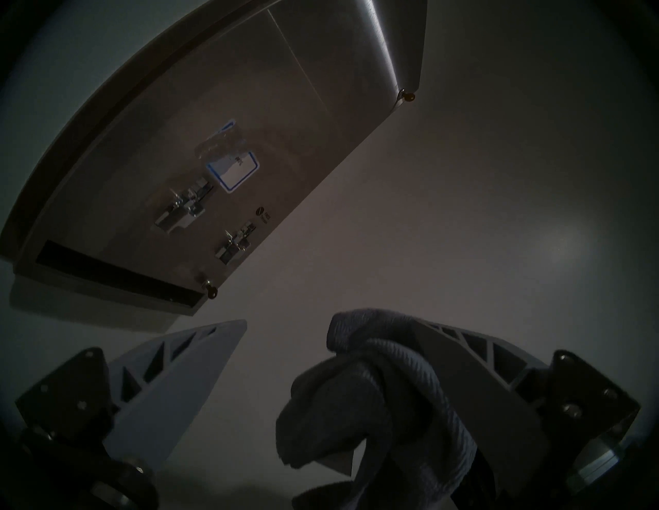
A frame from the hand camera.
Is the point at (209, 322) further away from the camera than the blue-bordered label at pixel (233, 174)? True or false? Answer: true
Pick the farther one: the point at (265, 178) or the point at (187, 189). Answer: the point at (265, 178)
Would you say the point at (410, 204) is behind the point at (122, 291), depth-wise, from the camera's view? True or false? Answer: true
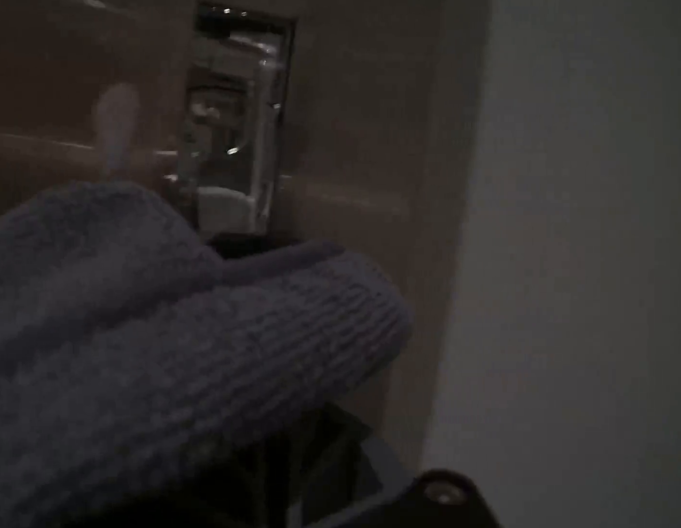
Is the cloth at pixel (102, 357) further away from the camera than the point at (660, 24)? True or false? Answer: false
Pick the farther one: the point at (81, 107) or the point at (544, 245). Answer: the point at (544, 245)
Would you say the point at (425, 53) is behind the point at (83, 175), depth-wise, from the camera's view? True or false? Answer: true
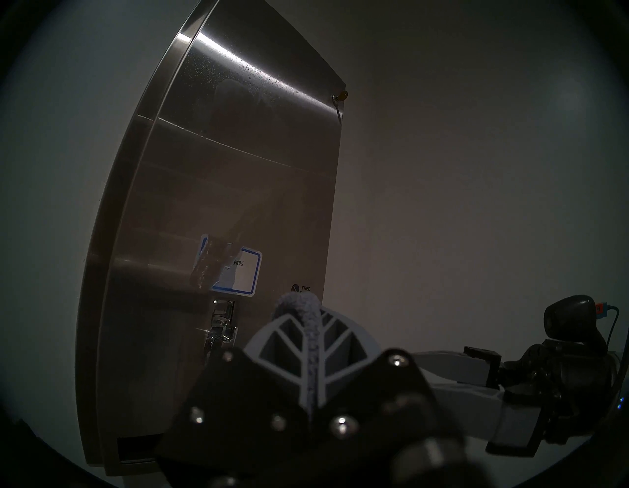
Is the steel panel at pixel (237, 171) further away from the camera than the point at (442, 228)? True or false? Answer: false
Would you say the point at (89, 173) is behind the point at (330, 248), depth-wise, from the camera's view? True or false? Answer: false
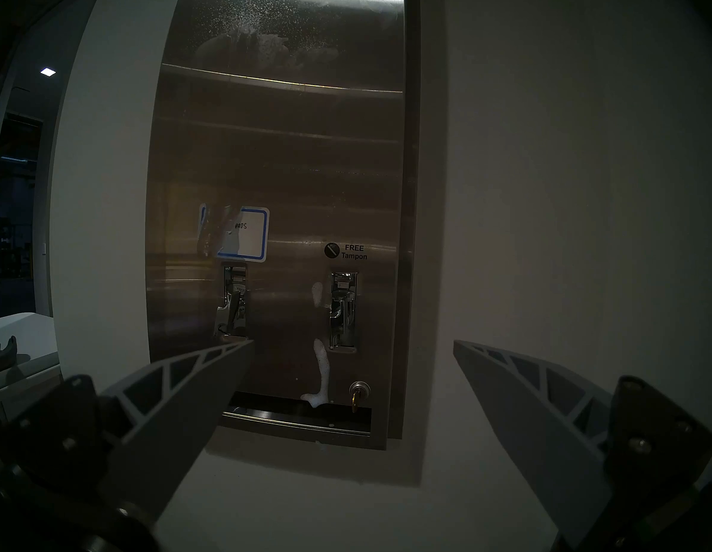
Is the point at (287, 151) further away from the camera than the point at (411, 363)? True or false? Answer: false
